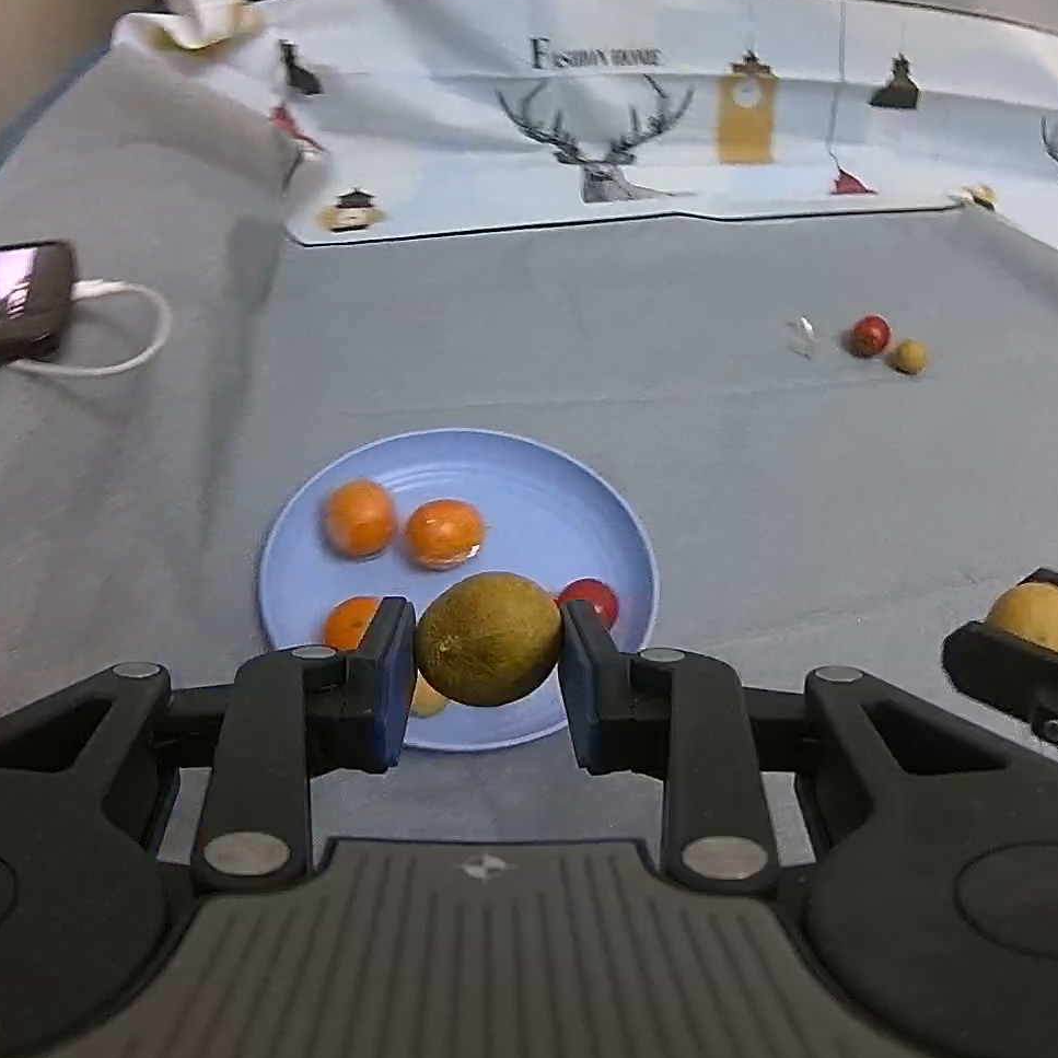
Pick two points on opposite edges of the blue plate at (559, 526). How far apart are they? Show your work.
Real size ≈ 19.8 cm
Edges: (267, 537), (648, 540)
Size in the image = sqrt((648 - 267)^2 + (540 - 537)^2) = 381 px
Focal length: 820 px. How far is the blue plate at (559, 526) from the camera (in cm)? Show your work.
Depth = focal length * real size / size in the image = 820 * 19.8 / 381 = 42.6 cm
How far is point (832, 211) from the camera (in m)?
0.70
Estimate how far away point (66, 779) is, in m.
0.07
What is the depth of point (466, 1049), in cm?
4.0
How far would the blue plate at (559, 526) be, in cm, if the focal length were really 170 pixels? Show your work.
Depth = focal length * real size / size in the image = 170 * 19.8 / 381 = 8.8 cm
